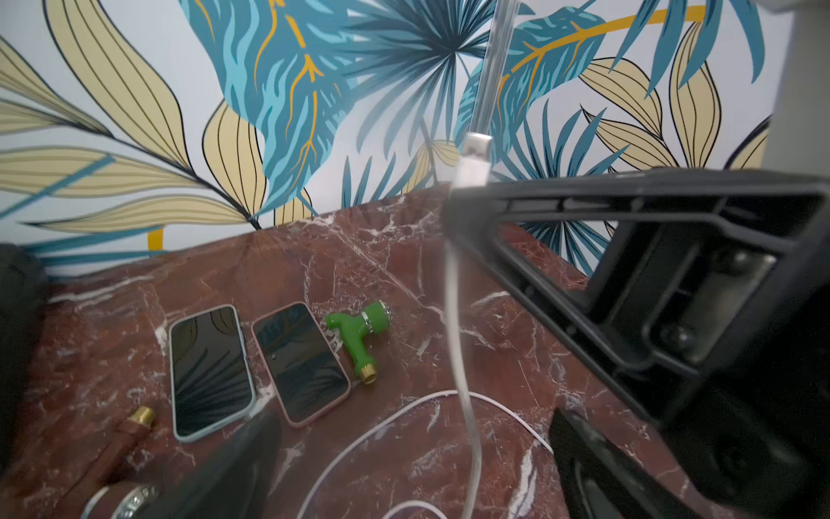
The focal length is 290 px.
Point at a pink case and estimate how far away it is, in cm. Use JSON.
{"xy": [300, 362], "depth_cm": 35.4}
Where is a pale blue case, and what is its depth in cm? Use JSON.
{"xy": [211, 371], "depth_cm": 33.2}
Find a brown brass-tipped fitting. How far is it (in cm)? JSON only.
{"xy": [129, 431], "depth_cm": 27.2}
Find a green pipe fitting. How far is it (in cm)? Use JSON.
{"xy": [359, 334], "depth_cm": 37.9}
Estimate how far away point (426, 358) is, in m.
0.390
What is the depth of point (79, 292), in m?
0.398
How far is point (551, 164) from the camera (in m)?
0.620
